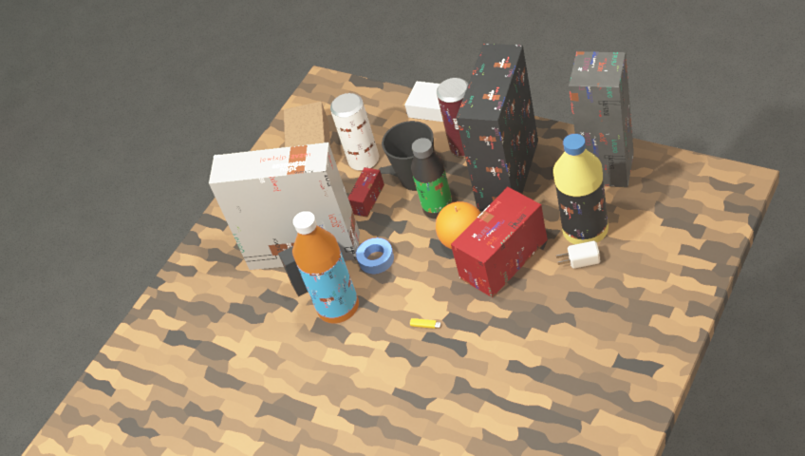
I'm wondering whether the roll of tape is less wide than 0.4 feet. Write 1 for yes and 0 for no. 1
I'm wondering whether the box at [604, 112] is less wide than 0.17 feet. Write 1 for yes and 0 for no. 0
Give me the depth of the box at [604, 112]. roughly 5.9 feet
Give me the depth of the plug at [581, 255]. roughly 5.9 feet
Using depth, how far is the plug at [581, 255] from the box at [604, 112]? roughly 0.7 feet
